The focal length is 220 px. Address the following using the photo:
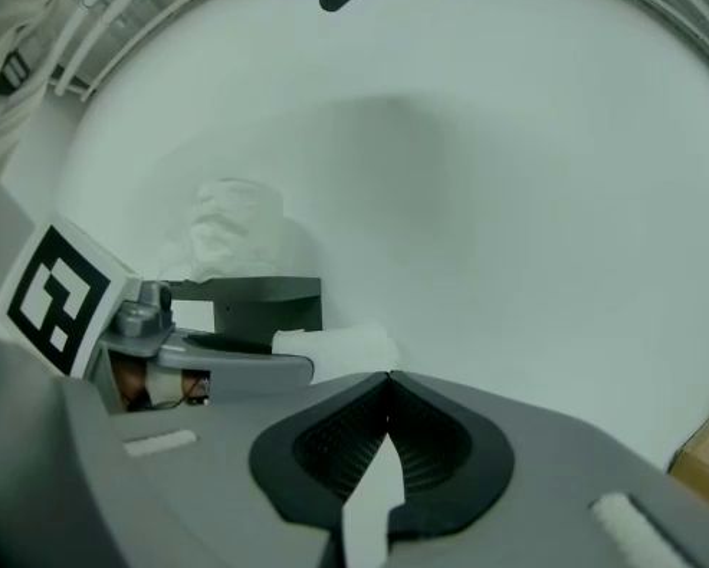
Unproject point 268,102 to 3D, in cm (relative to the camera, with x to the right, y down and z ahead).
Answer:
(-15.2, -28.9, 28.3)

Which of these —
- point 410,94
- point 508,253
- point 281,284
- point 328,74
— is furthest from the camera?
point 328,74

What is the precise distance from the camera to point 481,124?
21.4 cm

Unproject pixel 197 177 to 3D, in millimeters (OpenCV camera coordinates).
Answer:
(-268, -169, 307)

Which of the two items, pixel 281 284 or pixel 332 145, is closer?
pixel 281 284

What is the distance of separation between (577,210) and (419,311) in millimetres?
256

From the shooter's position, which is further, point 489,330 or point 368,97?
point 368,97

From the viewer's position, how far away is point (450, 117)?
0.22 m

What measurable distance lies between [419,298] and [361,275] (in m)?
0.07

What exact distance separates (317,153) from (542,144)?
315 mm

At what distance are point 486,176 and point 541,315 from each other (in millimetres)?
185

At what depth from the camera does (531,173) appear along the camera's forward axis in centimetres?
20.2

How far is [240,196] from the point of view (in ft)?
0.61

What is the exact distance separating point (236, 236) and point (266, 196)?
5.1 cm

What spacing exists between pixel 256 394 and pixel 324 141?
0.951ft

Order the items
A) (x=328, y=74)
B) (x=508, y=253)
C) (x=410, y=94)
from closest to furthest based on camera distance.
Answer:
1. (x=508, y=253)
2. (x=410, y=94)
3. (x=328, y=74)

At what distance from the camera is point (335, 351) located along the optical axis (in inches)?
6.99

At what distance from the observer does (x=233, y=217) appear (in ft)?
0.60

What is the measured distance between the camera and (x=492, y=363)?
215mm

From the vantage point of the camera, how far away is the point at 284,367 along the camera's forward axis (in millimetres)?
140

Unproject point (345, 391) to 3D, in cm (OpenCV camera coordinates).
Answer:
(-0.4, 4.5, 8.8)

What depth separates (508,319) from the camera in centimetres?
21.2

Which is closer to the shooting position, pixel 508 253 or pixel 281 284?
pixel 281 284
